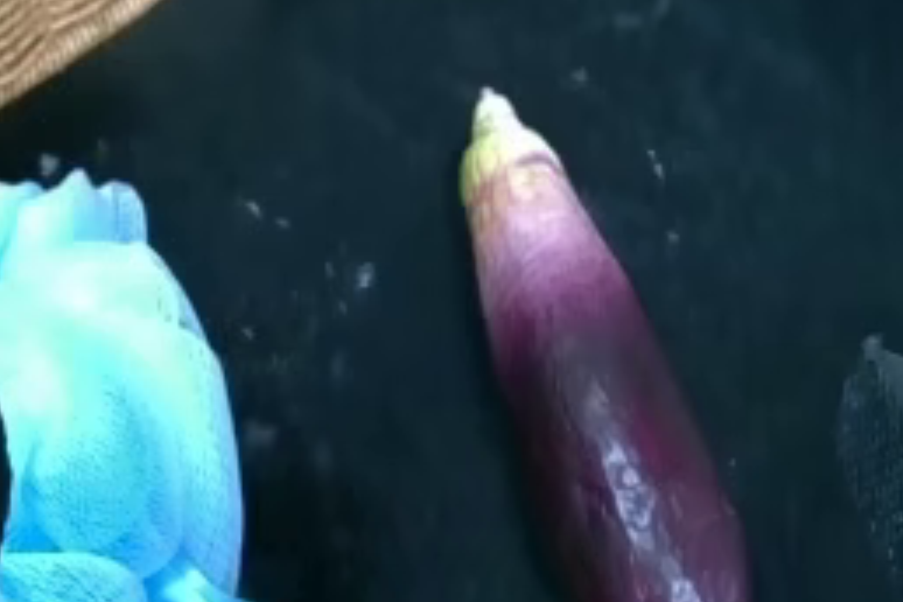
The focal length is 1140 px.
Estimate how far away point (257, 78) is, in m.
0.326
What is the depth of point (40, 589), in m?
0.177
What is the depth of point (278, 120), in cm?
32.2
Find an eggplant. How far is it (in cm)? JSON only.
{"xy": [638, 516], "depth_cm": 25.7}
